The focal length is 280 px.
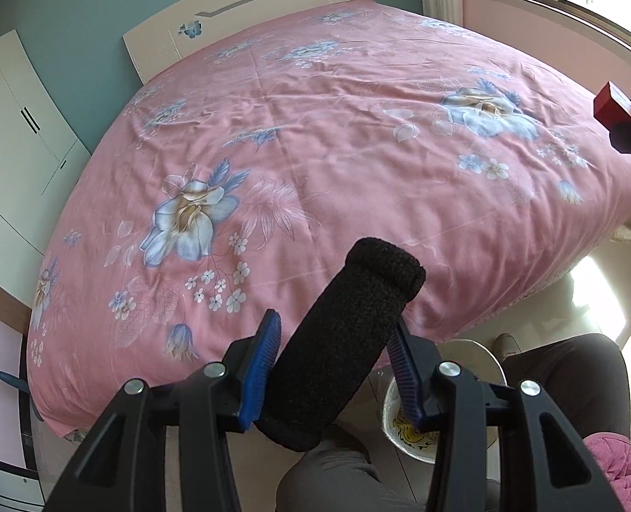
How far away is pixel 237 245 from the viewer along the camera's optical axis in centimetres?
39.3

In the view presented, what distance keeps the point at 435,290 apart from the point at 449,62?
663mm

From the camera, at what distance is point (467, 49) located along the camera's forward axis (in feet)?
2.04

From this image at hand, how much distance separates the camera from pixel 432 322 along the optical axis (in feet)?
1.16

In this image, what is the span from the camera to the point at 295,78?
27.54 inches

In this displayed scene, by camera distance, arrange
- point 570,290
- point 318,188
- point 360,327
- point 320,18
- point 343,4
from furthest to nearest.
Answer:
point 343,4
point 320,18
point 570,290
point 318,188
point 360,327

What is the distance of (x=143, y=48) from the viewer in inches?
54.36

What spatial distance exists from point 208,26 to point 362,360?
2.31 m

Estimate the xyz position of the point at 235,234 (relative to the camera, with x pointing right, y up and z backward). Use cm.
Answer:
(-11.9, 3.1, -40.6)

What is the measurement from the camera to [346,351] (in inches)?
3.64

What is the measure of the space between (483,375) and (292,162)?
0.58 meters

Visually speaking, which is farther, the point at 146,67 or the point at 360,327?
the point at 146,67

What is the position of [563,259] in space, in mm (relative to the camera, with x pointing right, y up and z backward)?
(417, -11, -339)

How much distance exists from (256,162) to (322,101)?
22.7 centimetres

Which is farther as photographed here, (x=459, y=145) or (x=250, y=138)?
(x=250, y=138)

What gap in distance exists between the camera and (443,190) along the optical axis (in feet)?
1.16

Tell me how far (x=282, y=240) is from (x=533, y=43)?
5.964 ft

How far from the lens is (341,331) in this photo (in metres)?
0.09

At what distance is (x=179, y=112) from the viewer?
2.736 ft

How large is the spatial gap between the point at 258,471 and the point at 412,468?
457 mm

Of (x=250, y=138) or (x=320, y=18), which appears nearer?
(x=250, y=138)

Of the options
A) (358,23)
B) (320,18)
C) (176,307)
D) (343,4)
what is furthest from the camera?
(343,4)

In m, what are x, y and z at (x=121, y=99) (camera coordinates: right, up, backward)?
(-1.678, 1.293, -1.686)
